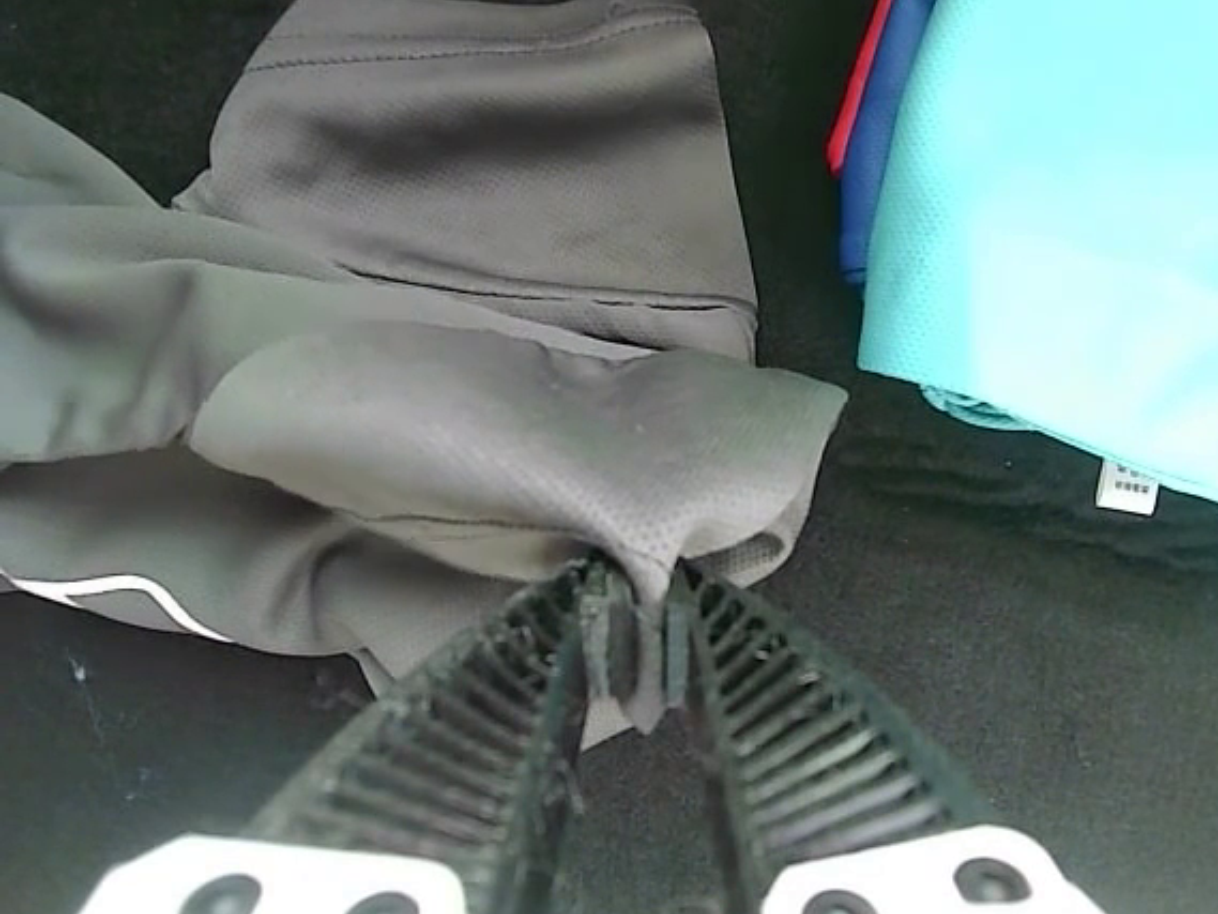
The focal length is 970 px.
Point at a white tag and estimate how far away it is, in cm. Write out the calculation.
Pixel: (1124, 491)
Opposite edges: (1098, 482), (1157, 494)
Size in the image = √((1157 − 1098)² + (494 − 482)²) = 60 px
Real size ≈ 1.4 cm
Distance = focal length × real size ÷ size in the image = 970 × 1.4 ÷ 60 = 22.6 cm
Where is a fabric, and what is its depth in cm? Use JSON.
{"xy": [1097, 217], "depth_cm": 19.1}
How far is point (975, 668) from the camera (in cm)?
25.5
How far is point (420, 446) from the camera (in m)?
0.142
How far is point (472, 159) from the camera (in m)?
0.227
